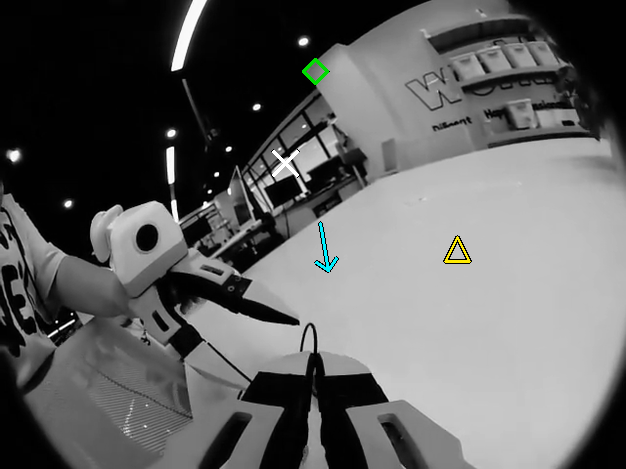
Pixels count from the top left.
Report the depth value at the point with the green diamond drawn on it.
The estimated depth of the point with the green diamond drawn on it from the camera is 1.862m.

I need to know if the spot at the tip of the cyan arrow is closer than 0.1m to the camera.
no

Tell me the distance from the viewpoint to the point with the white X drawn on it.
The depth of the point with the white X drawn on it is 3.634m.

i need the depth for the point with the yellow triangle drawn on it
From the lens, the point with the yellow triangle drawn on it is about 0.215m away.

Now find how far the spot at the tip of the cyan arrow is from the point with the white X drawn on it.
In the real scene, the point with the white X drawn on it and the spot at the tip of the cyan arrow are separated by 3.719m, point to point.

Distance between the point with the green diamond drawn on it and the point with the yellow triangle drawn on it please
The straight-line distance between the point with the green diamond drawn on it and the point with the yellow triangle drawn on it is 2.762m.

